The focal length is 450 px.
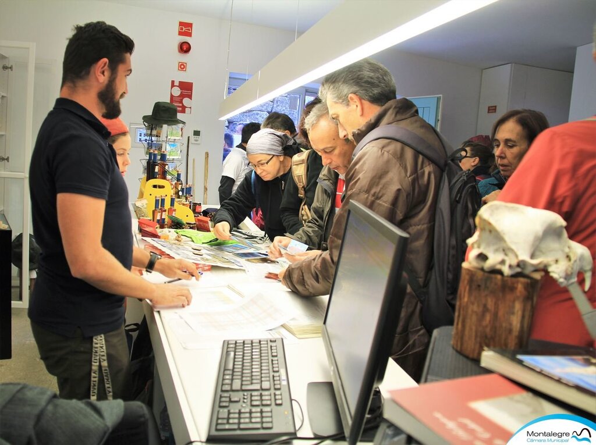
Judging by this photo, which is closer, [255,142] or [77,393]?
[77,393]

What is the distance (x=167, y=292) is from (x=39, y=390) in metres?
0.95

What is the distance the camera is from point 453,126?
7.25m

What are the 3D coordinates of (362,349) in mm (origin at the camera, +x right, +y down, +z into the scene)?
(107, 213, 760)

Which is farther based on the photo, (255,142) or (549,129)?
(255,142)

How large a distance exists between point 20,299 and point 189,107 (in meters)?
3.19

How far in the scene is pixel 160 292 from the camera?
5.00 ft

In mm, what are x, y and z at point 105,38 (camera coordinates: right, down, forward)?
(-588, -564, 1390)

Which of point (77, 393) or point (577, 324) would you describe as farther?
point (77, 393)

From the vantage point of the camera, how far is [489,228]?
0.74 metres

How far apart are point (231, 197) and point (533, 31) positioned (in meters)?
4.40

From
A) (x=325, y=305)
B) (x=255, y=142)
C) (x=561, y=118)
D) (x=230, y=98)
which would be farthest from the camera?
(x=561, y=118)

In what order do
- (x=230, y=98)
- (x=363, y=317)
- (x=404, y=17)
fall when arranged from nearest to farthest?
1. (x=363, y=317)
2. (x=404, y=17)
3. (x=230, y=98)

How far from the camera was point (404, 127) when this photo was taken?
4.89 feet

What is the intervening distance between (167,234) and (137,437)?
2056mm

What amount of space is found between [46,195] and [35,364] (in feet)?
7.95

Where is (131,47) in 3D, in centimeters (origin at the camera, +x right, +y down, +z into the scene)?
(-55, -58, 151)

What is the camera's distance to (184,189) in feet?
13.5

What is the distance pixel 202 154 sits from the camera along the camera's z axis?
6285mm

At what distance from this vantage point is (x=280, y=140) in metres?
2.98

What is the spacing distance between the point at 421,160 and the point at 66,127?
1.05 m

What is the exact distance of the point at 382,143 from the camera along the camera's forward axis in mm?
1441

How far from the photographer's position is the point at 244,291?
1815mm
